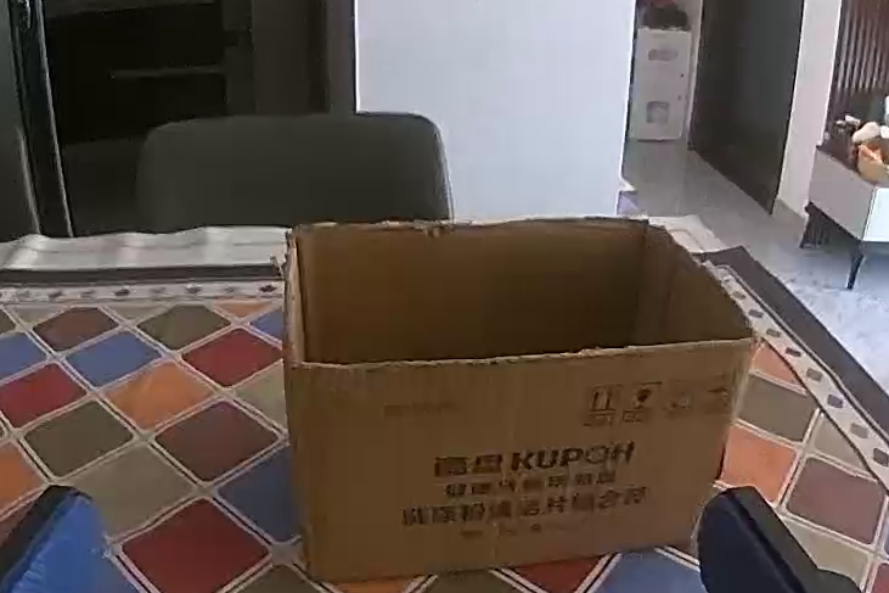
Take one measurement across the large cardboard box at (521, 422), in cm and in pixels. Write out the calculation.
Real size ≈ 20.1 cm
Opposite edges: (517, 223), (524, 562)
Size in pixels = √((524 - 517)² + (562 - 223)²) = 339 px
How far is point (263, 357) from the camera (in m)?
0.598
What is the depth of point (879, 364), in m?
1.831
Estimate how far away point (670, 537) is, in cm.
40.1
